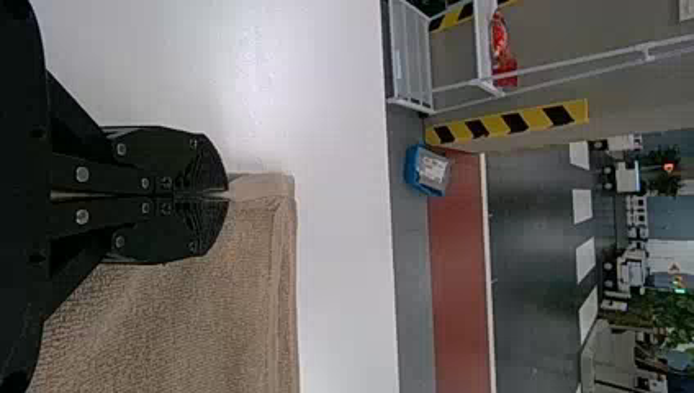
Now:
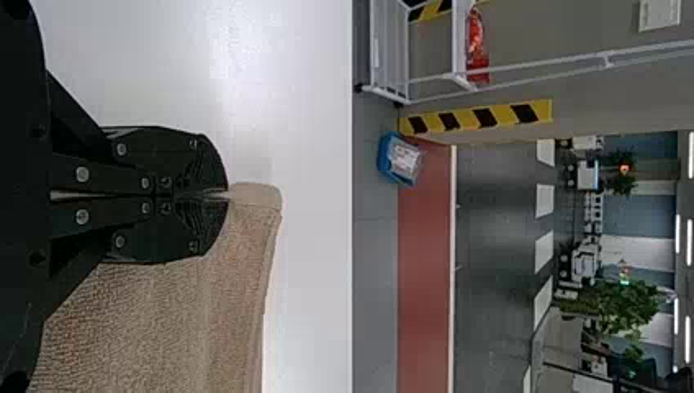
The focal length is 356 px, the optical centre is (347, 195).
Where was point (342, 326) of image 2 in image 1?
[385, 350]
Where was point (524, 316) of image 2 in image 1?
[569, 330]
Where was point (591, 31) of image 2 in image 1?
[625, 25]
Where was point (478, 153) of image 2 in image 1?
[508, 159]
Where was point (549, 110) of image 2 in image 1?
[585, 110]
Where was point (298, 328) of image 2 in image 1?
[338, 354]
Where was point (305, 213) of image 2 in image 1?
[340, 228]
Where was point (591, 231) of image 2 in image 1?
[636, 236]
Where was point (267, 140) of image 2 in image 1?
[297, 151]
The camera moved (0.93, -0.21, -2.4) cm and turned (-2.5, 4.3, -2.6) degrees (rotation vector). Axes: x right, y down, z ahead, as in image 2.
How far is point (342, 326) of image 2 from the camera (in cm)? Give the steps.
In image 1: (385, 350)
Lens distortion: small
With the camera's turn undone = (385, 350) rotated by (2.5, -4.3, 2.6) degrees = (351, 332)
Disparity in x = 351 - 342 = 9 px, too small to triangulate
Estimated depth ≈ 38.5 cm
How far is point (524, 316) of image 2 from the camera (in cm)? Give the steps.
In image 1: (569, 330)
Lens distortion: small
With the camera's turn undone = (569, 330) rotated by (2.5, -4.3, 2.6) degrees = (525, 316)
Disparity in x = 525 - 524 = 1 px, too small to triangulate
Estimated depth ≈ 516.2 cm
